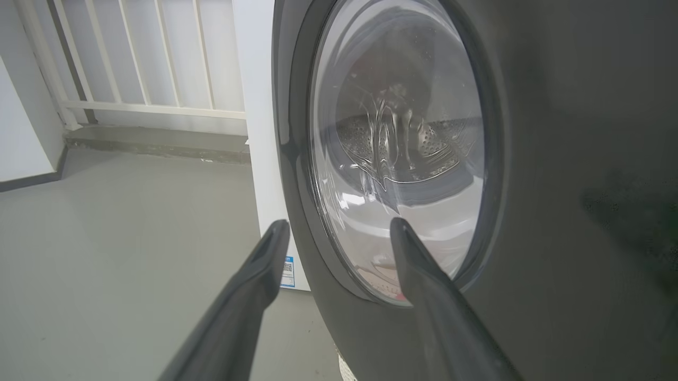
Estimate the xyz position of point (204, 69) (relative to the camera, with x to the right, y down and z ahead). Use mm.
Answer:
(-666, -658, 1238)

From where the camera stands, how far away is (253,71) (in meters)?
0.397

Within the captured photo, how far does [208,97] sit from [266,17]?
1144mm

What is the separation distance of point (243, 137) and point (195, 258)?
923mm

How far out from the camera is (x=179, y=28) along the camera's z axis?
115.5 cm

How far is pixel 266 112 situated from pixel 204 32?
3.547ft

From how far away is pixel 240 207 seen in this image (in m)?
0.944

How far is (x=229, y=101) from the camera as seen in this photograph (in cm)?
130.4

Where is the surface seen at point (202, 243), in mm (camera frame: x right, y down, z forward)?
(-413, 121, 767)

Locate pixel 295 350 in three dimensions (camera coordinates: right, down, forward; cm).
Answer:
(-9.5, 31.7, 54.6)

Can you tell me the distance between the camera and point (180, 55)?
1.219 metres

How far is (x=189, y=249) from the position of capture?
740 millimetres

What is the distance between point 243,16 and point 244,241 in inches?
23.80

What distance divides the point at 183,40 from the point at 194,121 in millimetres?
396

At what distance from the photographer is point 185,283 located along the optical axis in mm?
646

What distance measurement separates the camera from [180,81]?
1.287 meters

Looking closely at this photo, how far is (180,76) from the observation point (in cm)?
127.3
